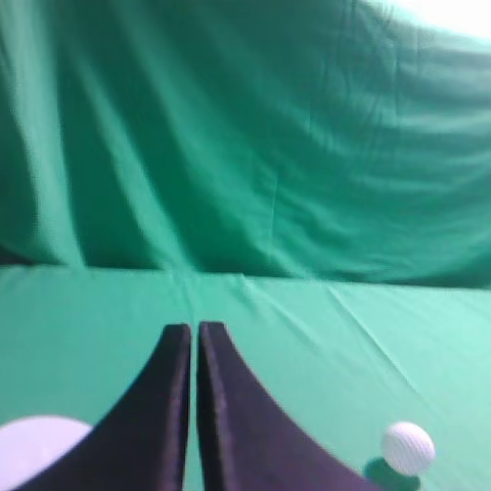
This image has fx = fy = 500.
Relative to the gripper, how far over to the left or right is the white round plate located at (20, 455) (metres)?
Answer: Something like 0.128 metres to the left.
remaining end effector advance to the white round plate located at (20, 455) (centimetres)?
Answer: That'd be 18.8 centimetres.
